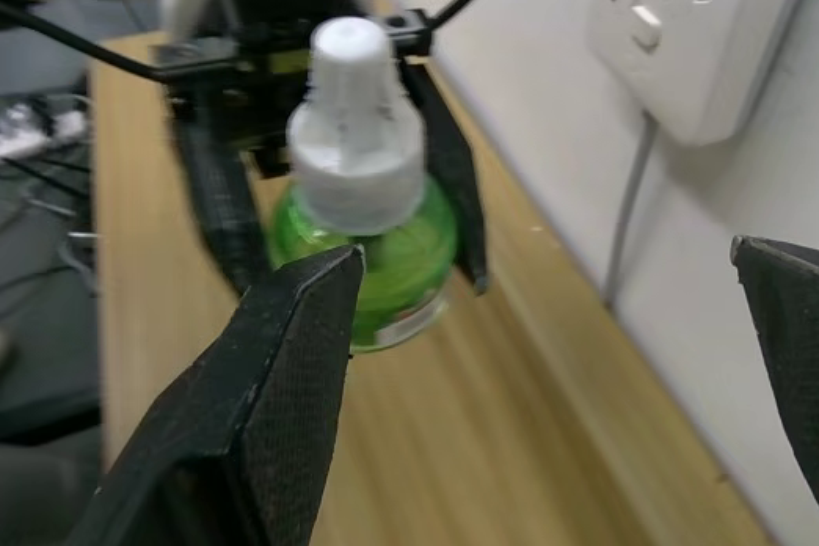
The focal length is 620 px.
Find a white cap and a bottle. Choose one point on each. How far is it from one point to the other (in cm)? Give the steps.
White cap: at (358, 134), depth ≈ 12.3 cm
Bottle: at (361, 189), depth ≈ 12.8 cm
Gap in the image plane ≈ 1.1 cm
Depth gap = 12.8 - 12.3 = 0.5 cm
Distance = √(gap in the image plane² + depth gap²) = √(1.1² + 0.5²) = 1.2 cm
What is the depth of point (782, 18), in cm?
20.0
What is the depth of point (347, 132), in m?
0.123
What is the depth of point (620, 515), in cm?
30.1
